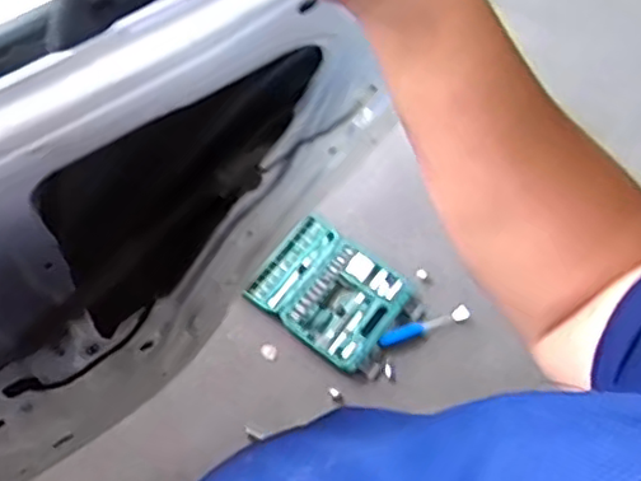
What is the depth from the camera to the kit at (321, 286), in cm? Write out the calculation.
Edges: (252, 282), (377, 374)
True size across the line of sight ≈ 33.6 cm
Size in pixels = sqrt((377 - 252)^2 + (374 - 282)^2) = 155 px
Focal length ≈ 740 px
Distance = focal length * true size / size in pixels = 740 * 33.6 / 155 = 160.4 cm
